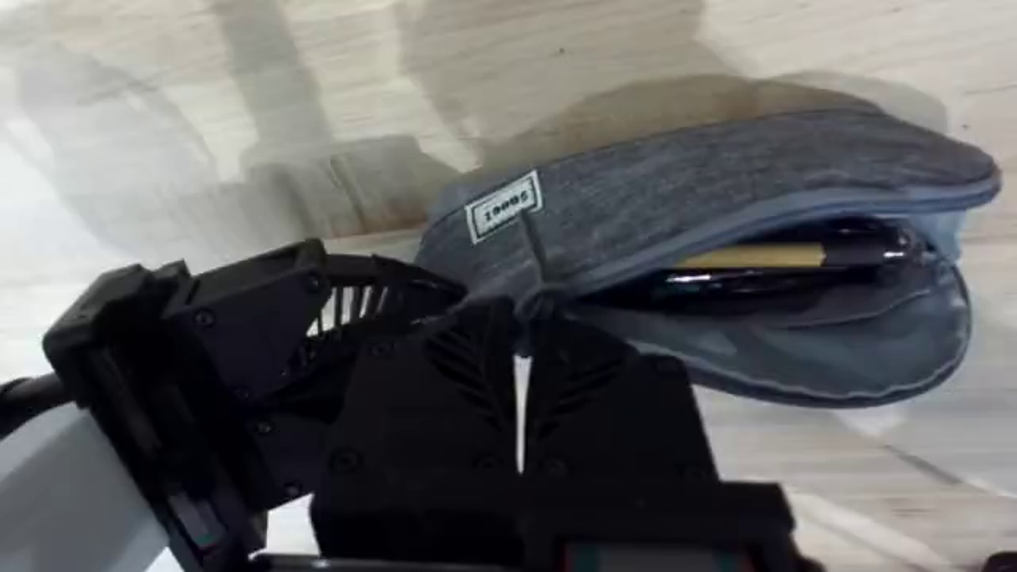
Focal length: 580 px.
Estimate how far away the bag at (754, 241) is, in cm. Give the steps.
Real size ≈ 21.5 cm
Opposite edges: (461, 184), (964, 283)
Apparent size = √((964 - 461)² + (283 - 184)²) = 513 px
Depth = focal length · real size / apparent size = 580 · 21.5 / 513 = 24.3 cm
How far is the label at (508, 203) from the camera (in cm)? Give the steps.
Real size ≈ 3.5 cm
Opposite edges: (469, 225), (539, 187)
Apparent size = √((539 - 469)² + (225 - 187)²) = 80 px
Depth = focal length · real size / apparent size = 580 · 3.5 / 80 = 25.4 cm
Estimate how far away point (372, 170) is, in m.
0.291
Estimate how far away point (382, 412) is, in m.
0.127
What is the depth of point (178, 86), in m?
0.276
